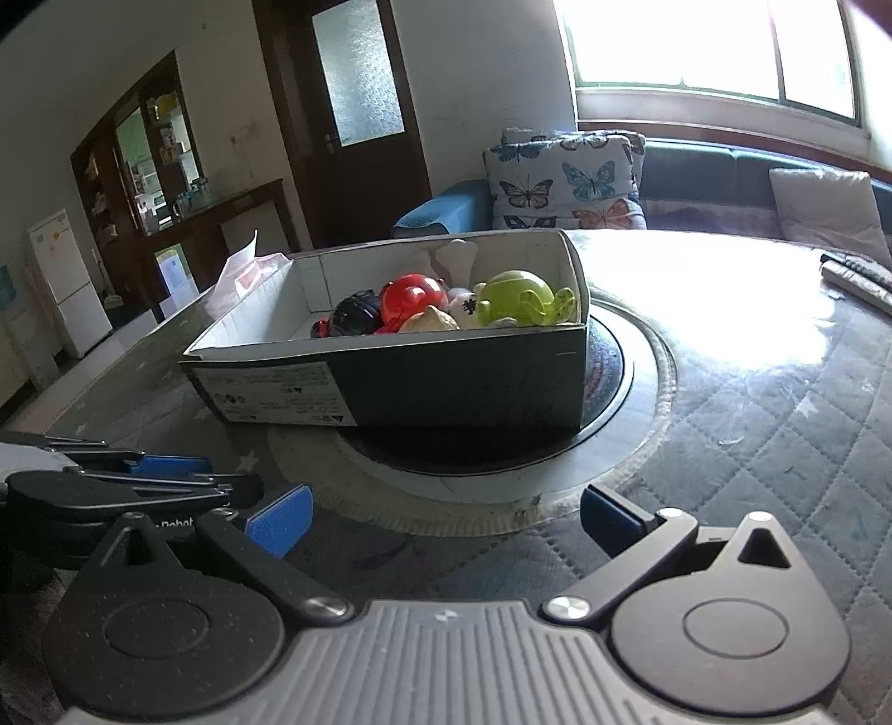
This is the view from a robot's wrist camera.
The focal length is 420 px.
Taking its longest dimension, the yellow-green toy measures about 6 cm.
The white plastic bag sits 46 cm from the camera.
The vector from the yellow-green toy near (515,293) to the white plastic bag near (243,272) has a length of 38 cm.
